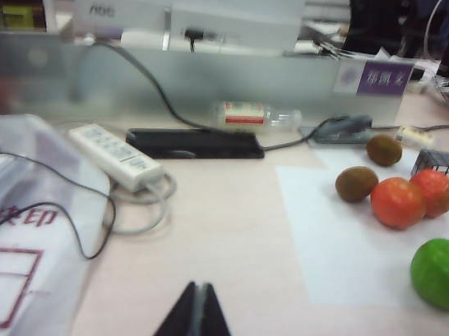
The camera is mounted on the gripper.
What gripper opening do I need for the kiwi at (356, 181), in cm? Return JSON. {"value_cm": 6.6}
